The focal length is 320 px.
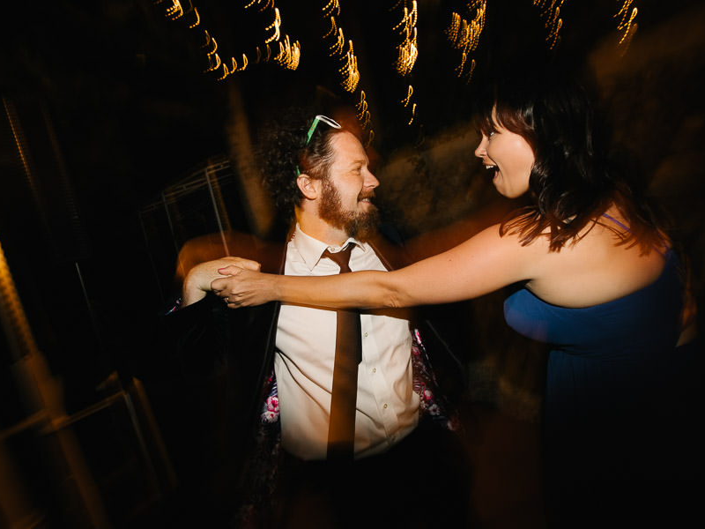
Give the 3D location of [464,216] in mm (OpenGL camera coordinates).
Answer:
(1415, 603, -4039)

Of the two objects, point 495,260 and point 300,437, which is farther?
point 300,437

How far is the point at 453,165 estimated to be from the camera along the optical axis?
4.19 meters

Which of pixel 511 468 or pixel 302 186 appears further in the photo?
pixel 511 468

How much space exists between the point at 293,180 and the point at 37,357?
1.47 metres

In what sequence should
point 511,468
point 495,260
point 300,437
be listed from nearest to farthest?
point 495,260 → point 300,437 → point 511,468

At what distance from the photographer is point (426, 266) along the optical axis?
145 cm

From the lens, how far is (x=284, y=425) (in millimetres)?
1693

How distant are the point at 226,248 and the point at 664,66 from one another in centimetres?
439

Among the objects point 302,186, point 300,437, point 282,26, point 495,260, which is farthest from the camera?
point 282,26

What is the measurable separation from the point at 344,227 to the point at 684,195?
3.43 m

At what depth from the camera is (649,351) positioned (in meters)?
1.36

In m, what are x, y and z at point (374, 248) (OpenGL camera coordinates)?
(0.13, 0.10, -2.03)

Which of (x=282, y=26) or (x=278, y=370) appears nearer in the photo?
(x=278, y=370)

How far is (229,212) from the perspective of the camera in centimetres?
494

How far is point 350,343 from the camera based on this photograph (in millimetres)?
1606

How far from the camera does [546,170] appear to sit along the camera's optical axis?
1.33 m

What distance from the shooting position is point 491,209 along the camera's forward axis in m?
3.79

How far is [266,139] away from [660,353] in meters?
2.47

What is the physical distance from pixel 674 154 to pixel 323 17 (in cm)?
517

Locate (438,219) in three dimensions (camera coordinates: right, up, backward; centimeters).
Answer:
(114, 59, -427)

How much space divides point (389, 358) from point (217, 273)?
972mm

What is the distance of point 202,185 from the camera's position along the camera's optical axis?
171 inches
